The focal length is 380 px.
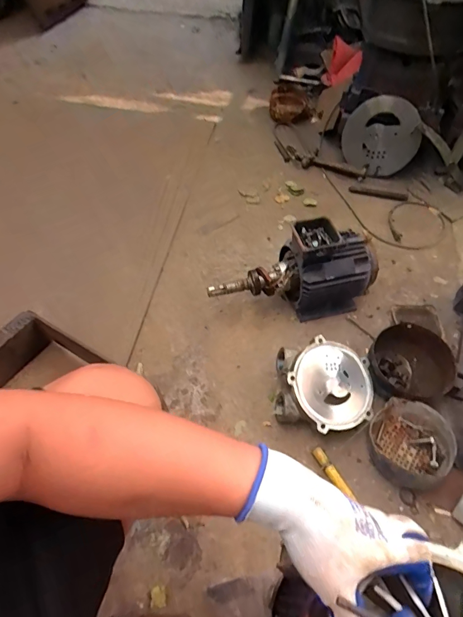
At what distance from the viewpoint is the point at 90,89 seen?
170.7 centimetres

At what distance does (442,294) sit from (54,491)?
3.721 feet

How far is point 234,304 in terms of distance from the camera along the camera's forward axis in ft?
3.529

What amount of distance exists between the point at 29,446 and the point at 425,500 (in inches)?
32.02

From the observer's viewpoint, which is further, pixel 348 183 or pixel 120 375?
pixel 348 183

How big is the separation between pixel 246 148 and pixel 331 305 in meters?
0.776

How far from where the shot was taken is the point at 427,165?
139.5 cm

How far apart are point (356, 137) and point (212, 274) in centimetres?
77.4

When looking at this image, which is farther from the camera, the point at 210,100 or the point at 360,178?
the point at 210,100

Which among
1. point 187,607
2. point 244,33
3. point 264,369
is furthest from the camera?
point 244,33

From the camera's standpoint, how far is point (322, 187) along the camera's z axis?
1.385m

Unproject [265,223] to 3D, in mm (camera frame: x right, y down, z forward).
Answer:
(115, -285, 1267)

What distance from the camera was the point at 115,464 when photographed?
1.019ft

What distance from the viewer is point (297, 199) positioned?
1.340 metres

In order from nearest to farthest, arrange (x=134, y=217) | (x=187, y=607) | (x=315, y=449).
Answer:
1. (x=187, y=607)
2. (x=315, y=449)
3. (x=134, y=217)

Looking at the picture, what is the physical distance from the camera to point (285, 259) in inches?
39.91

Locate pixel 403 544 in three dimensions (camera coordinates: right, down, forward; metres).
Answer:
(0.157, 0.215, 0.345)

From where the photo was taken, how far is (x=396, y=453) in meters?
0.841

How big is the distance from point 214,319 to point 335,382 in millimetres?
367

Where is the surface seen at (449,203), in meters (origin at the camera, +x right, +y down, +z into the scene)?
(0.794, -0.381, 1.378)

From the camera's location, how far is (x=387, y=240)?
4.062ft

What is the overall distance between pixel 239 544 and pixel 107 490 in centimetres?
55.4

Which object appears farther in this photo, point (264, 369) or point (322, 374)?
point (264, 369)
